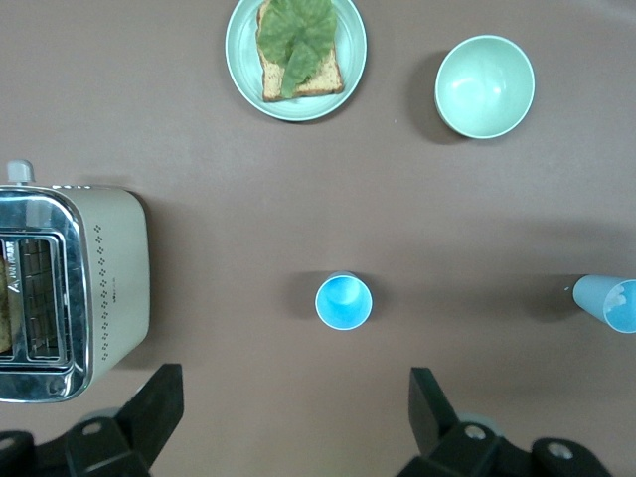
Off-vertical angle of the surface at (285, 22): 85 deg
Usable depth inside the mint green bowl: 3cm
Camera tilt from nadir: 7 deg
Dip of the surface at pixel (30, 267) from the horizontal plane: 34 deg
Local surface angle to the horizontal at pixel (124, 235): 90 deg
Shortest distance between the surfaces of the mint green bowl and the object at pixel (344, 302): 25cm
